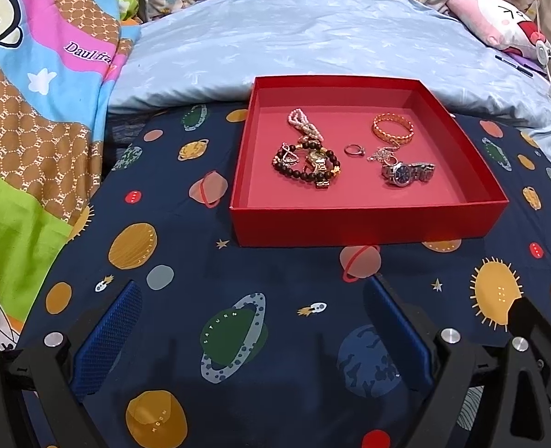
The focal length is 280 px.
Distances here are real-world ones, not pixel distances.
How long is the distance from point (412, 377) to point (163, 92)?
439mm

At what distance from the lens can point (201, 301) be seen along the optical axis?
8.22 inches

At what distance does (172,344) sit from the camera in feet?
0.612

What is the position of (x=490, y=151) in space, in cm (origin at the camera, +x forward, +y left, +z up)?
(30.7, -30.8, 9.1)

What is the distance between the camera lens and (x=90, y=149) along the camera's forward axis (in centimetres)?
34.2

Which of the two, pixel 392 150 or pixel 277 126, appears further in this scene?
pixel 277 126

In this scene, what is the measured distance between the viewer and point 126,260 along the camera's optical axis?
0.233 m

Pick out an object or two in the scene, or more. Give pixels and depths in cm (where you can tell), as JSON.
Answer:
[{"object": "gold bangle", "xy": [392, 127]}, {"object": "pale blue quilt", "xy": [319, 34], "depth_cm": 50.4}, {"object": "silver watch", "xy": [405, 173], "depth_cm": 26.8}, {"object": "thin chain", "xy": [384, 155]}, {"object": "pink bead strand", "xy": [303, 123]}, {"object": "small ring", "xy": [354, 149]}]

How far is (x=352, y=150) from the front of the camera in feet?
1.024

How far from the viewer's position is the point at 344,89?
35.5cm

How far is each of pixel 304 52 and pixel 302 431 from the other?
1.702 feet

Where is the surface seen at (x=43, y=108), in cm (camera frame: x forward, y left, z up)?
(31.0, 36.8, 17.6)

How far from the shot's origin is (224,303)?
20.8 cm

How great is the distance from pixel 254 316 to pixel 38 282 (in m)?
0.272

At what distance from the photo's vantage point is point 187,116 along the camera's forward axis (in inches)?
15.27

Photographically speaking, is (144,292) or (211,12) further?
(211,12)

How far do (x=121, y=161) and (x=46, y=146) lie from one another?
4.99 inches

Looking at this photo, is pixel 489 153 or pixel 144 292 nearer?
pixel 144 292
